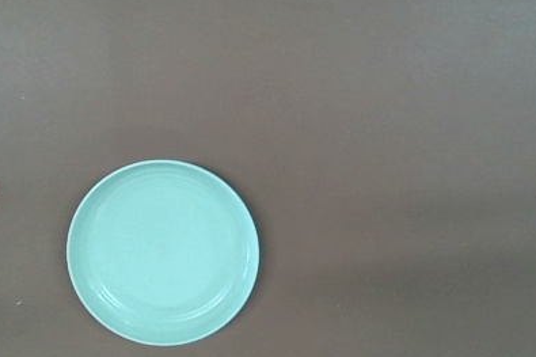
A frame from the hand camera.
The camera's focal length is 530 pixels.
Input: Can I get the width of the empty green plate at <164, 254>? I need it in cm.
Output: 19.9 cm
